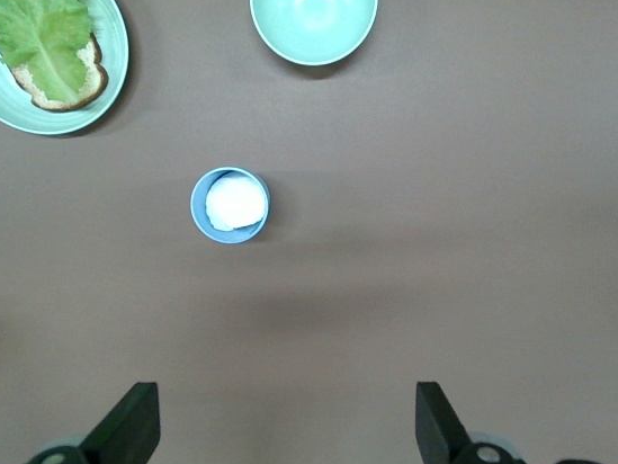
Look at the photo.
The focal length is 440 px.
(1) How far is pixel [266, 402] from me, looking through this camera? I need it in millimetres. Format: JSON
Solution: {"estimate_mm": 599}
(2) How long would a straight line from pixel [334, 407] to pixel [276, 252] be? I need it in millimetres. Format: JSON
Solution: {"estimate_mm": 231}
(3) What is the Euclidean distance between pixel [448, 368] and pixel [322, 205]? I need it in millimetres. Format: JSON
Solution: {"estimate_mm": 281}
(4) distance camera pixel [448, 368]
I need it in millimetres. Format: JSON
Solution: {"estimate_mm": 587}
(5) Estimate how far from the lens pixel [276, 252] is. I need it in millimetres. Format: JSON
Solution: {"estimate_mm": 559}
